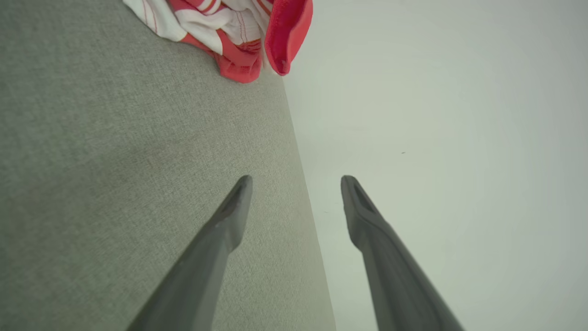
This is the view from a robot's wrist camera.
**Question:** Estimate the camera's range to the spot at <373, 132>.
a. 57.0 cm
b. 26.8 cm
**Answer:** a

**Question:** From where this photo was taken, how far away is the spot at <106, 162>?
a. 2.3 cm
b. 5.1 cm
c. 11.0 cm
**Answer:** c

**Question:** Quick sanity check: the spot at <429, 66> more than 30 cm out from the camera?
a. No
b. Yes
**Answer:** b

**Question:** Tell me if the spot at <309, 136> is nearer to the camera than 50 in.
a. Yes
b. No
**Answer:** a

